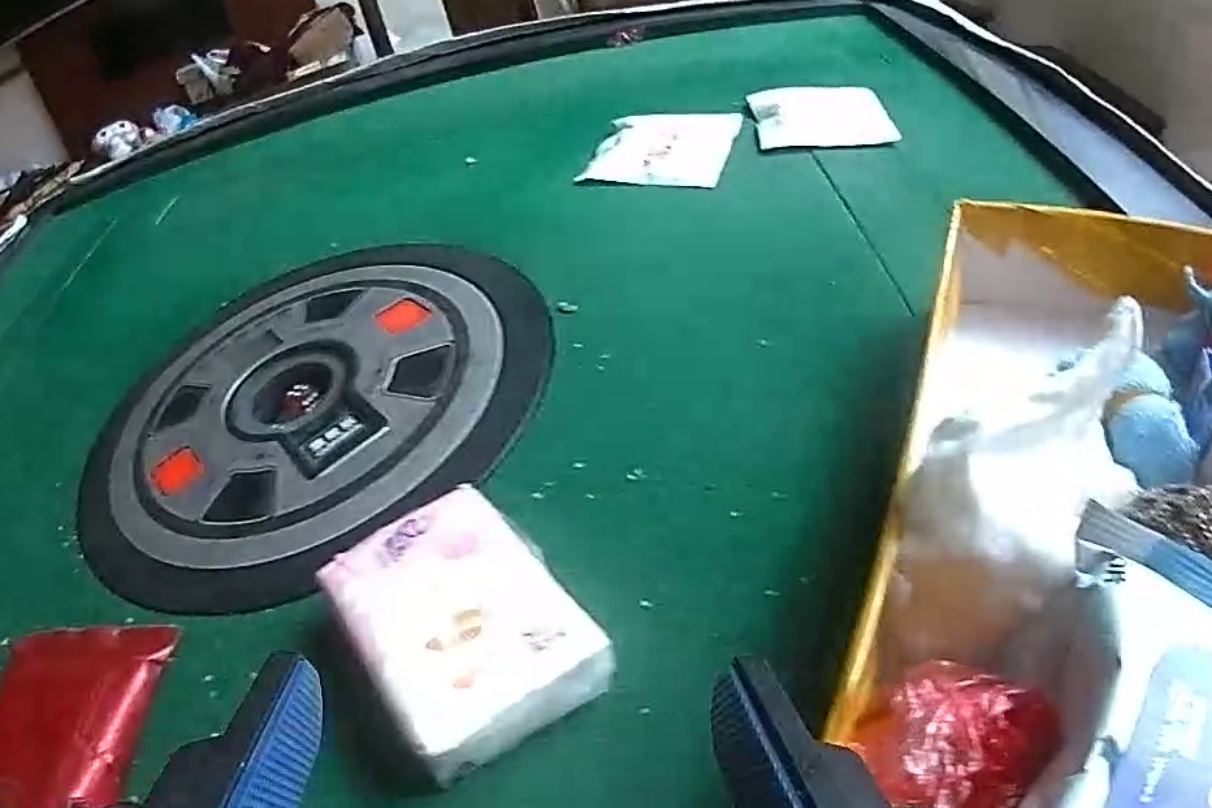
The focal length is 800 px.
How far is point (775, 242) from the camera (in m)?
0.33
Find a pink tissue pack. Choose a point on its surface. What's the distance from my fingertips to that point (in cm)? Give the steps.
Where the fingertips would meet: pixel (518, 700), depth ≈ 12.9 cm
Pink tissue pack: pixel (466, 652), depth ≈ 20.1 cm
Forward = object depth - fingertip depth = 20.1 - 12.9 = 7.2 cm
Right of the fingertips ≈ -1.3 cm
Down from the fingertips ≈ 0.8 cm
Straight-line distance = √(forward² + right² + down²) = √(7.2² + (-1.3)² + 0.8²) = 7.4 cm
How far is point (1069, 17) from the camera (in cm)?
100.6
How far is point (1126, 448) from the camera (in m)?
0.17
